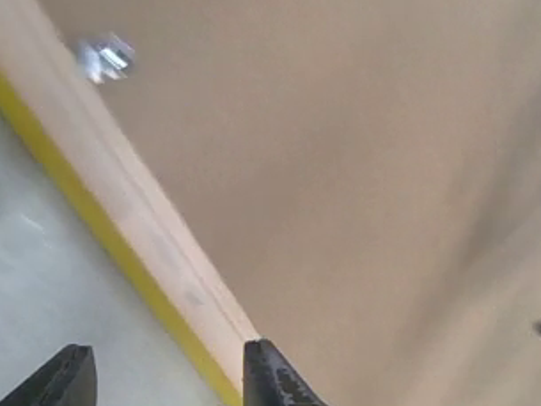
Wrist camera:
Could you estimate how far the brown board at (x=440, y=61) is from the camera?
A: 10.3 inches B: 6.5 inches
Answer: A
Looking from the camera, how much further away is point (x=509, y=7) than point (x=213, y=155)?
A: 3.1 inches B: 8.9 inches C: 5.3 inches
Answer: A
Is point (x=146, y=371) less than 6 inches out from the lens?
A: Yes B: No
Answer: B
Is point (x=155, y=188) nearer than 20 inches to the camera or not?
A: No B: Yes
Answer: B
Estimate the real-world distance between the brown board at (x=440, y=61) and point (x=213, y=155).
A: 1.6 inches B: 6.0 inches C: 3.9 inches D: 2.5 inches
Answer: C
What distance is point (x=89, y=146) from the camera at?
A: 13.0 inches B: 6.6 inches
Answer: B
What's the 3D distance point (x=89, y=146) to point (x=165, y=279)?
A: 1.6 inches B: 2.5 inches
Answer: A
